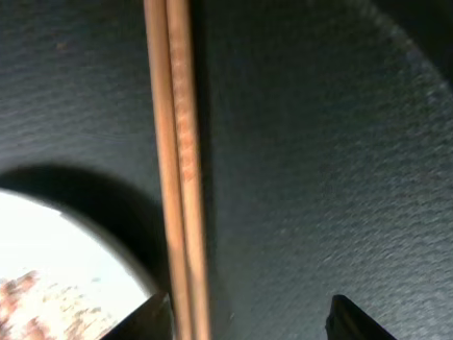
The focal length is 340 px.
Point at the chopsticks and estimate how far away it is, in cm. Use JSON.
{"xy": [176, 156], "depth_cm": 15.4}
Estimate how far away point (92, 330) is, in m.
0.177
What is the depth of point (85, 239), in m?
0.163
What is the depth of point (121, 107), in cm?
15.5
